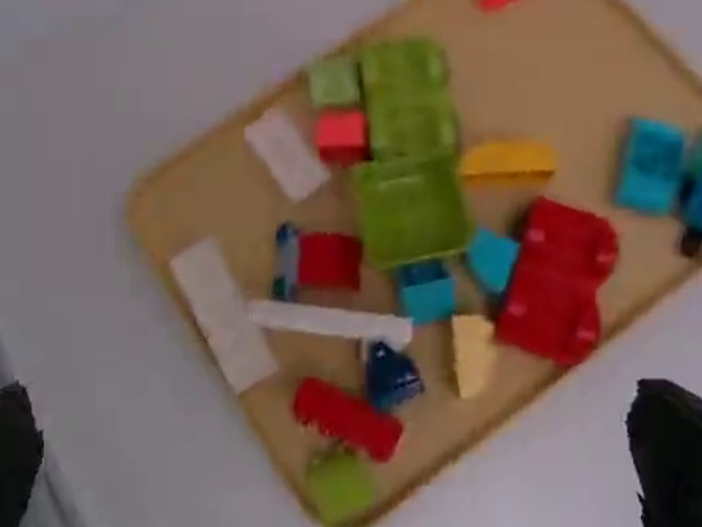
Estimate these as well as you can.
- width across the pale yellow block at pixel [475, 355]: 0.027 m
- depth at the green box at pixel [412, 214]: 0.383 m
- the pale yellow block at pixel [475, 355] size along longest axis: 0.045 m
- the dark blue block at pixel [394, 378] span across: 0.032 m
- camera-to-dark blue block at pixel [394, 378] distance: 0.358 m
